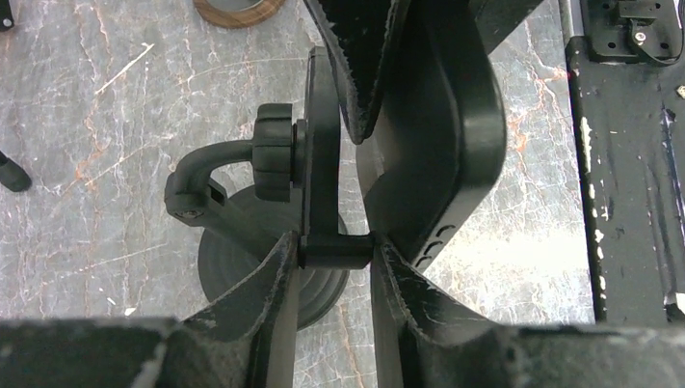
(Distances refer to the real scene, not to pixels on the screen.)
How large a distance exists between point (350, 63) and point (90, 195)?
34.7 centimetres

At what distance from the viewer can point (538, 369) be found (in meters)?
0.03

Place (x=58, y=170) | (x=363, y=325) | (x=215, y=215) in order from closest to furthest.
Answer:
(x=215, y=215), (x=363, y=325), (x=58, y=170)

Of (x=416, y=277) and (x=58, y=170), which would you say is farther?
(x=58, y=170)

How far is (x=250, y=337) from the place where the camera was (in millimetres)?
61

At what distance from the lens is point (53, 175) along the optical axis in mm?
354

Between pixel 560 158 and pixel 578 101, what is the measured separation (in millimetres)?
54

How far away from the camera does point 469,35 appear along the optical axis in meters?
0.06

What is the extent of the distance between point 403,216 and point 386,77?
0.04 m

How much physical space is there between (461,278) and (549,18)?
24.1cm

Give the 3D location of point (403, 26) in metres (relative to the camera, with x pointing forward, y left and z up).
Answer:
(0.063, -0.009, 0.025)

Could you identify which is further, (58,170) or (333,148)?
(58,170)

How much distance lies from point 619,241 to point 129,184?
0.38m

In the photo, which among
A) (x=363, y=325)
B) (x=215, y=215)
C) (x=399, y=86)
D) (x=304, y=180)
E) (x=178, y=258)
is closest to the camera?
(x=399, y=86)

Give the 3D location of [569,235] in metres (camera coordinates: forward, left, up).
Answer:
(0.298, -0.164, -0.030)

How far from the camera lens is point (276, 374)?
0.08 m

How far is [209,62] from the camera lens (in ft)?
1.24

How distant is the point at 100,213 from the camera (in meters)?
0.34

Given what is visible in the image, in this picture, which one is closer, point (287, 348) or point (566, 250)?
point (287, 348)

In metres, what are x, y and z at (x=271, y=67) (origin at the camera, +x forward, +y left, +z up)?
(0.369, 0.063, 0.112)

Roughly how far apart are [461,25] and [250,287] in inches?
2.71

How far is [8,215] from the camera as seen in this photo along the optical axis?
0.35 metres

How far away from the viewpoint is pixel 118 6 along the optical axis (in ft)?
1.34
